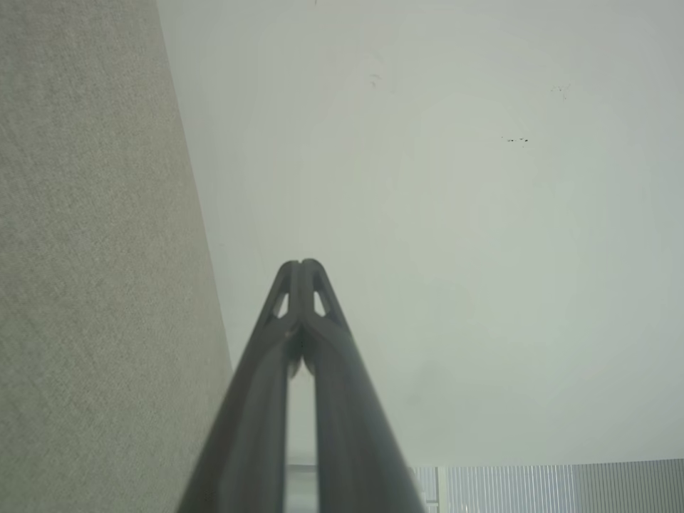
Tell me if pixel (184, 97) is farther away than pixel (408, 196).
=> No.
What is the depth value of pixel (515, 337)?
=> 90.3 cm.
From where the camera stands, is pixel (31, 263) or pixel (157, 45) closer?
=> Pixel (31, 263).
